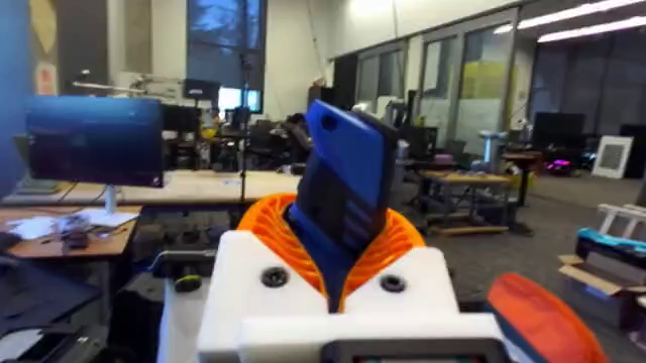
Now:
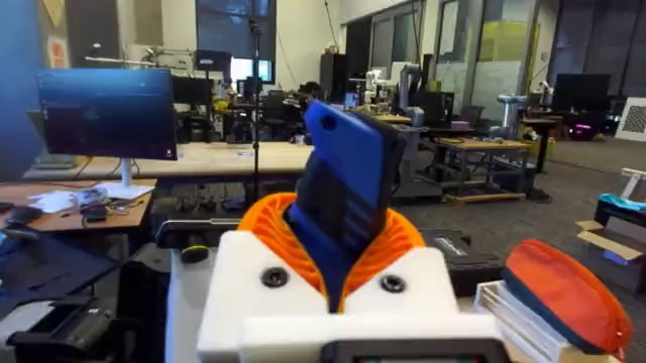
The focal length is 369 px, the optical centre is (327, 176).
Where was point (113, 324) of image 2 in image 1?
[102, 352]
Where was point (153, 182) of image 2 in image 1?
[138, 209]
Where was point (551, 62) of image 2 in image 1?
[529, 101]
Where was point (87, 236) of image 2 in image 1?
[68, 264]
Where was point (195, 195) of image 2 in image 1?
[179, 222]
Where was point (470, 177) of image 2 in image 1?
[454, 210]
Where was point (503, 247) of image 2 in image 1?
[485, 280]
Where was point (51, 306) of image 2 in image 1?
[40, 334]
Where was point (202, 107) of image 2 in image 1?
[189, 135]
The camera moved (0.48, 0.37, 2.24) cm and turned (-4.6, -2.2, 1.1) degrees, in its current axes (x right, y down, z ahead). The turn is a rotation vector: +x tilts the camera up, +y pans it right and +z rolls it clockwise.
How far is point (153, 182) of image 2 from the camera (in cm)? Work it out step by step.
Same point in image 1: (138, 209)
Lens distortion: small
With the camera's turn undone = (138, 209) rotated by (4.6, 2.2, -1.1) degrees = (157, 182)
Parallax in x = 157 − 153 = 4 px, too small to triangulate
Estimated depth ≈ 182.0 cm
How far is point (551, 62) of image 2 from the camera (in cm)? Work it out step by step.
Same point in image 1: (529, 101)
Lens distortion: small
With the camera's turn undone = (529, 101) rotated by (4.6, 2.2, -1.1) degrees = (550, 63)
Parallax in x = 550 − 551 = -1 px, too small to triangulate
Estimated depth ≈ 604.1 cm
